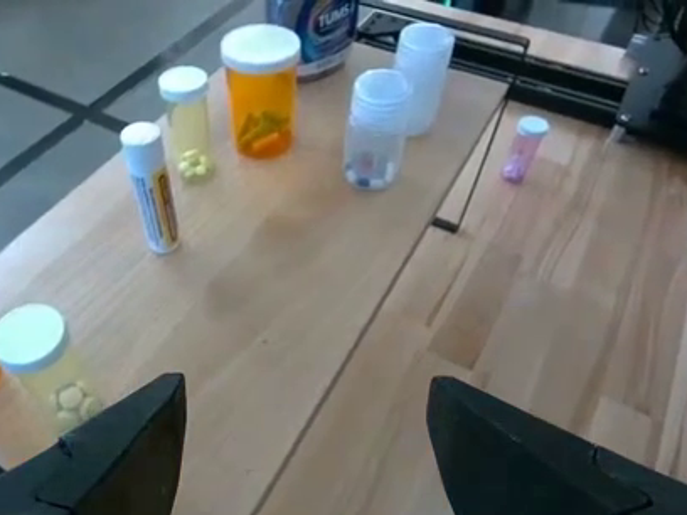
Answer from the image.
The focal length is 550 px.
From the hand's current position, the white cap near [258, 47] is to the left.
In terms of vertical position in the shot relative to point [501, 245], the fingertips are further down.
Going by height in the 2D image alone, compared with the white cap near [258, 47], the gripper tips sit lower.
